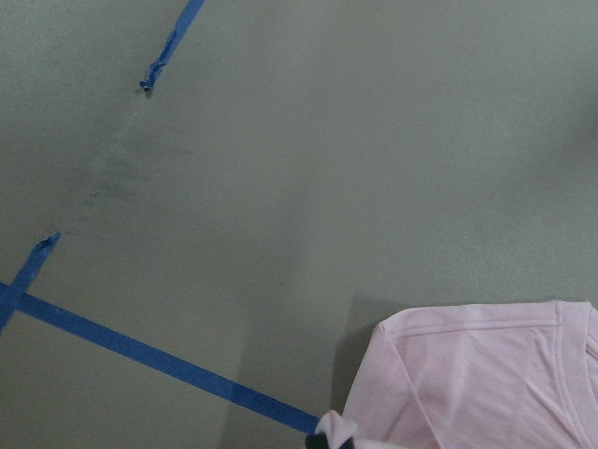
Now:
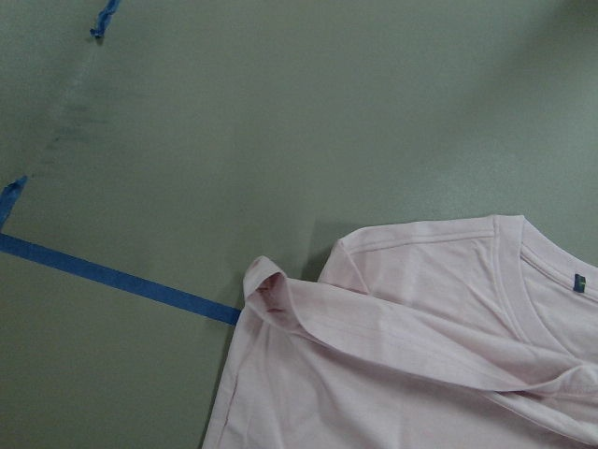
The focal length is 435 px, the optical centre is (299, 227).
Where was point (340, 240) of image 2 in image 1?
[381, 323]
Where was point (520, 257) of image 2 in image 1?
[586, 351]
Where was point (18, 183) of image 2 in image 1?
[50, 240]
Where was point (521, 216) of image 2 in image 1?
[587, 303]
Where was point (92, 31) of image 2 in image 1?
[141, 83]
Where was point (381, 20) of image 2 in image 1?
[438, 82]
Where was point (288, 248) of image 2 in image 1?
[327, 326]
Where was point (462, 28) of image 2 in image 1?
[524, 93]
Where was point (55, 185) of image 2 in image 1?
[89, 243]
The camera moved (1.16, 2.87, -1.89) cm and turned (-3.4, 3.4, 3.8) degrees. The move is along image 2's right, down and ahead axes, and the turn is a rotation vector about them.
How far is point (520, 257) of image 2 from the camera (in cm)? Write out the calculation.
In image 1: (586, 351)
Lens distortion: small
Corrected for the turn = (586, 351) rotated by (3.4, -3.4, -3.8) degrees = (553, 302)
Shift in y = 302 - 257 = 45 px
Pixels from centre = 302 - 227 = 75 px
Depth = (focal length * move down - pixels from centre * move ahead) / shift = (435 * 2.87 - 75 * (-1.89)) / 45 = (1248.45 - (-141.75)) / 45 = 1390.2 / 45 = 30.9 cm
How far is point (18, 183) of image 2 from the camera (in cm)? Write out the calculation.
In image 1: (50, 240)
Lens distortion: small
Corrected for the turn = (50, 240) rotated by (3.4, -3.4, -3.8) degrees = (15, 232)
Shift in y = 232 - 183 = 49 px
Pixels from centre = 232 - 227 = 5 px
Depth = (focal length * move down - pixels from centre * move ahead) / shift = (435 * 2.87 - 5 * (-1.89)) / 49 = (1248.45 - (-9.45)) / 49 = 1257.9 / 49 = 25.7 cm
